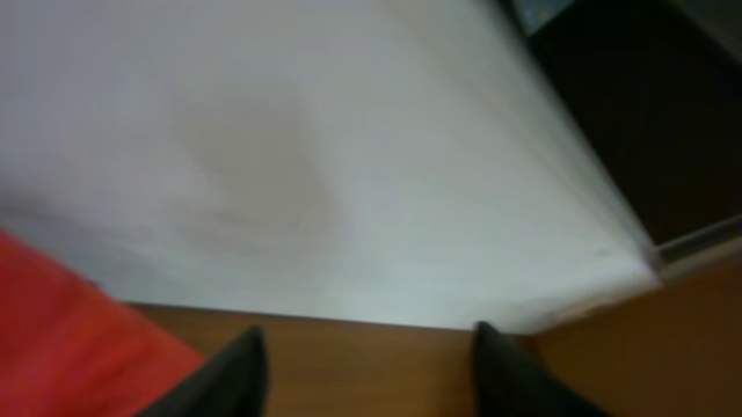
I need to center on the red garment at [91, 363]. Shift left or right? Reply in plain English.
Relative to my fingers, the red garment is on my left.
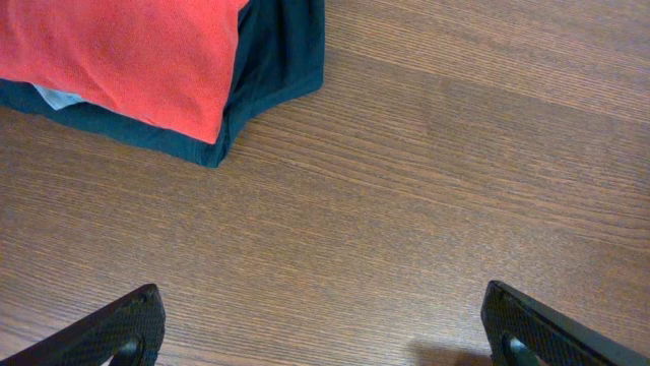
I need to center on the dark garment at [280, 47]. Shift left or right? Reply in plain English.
Relative to my fingers, the dark garment at [280, 47] is on my left.
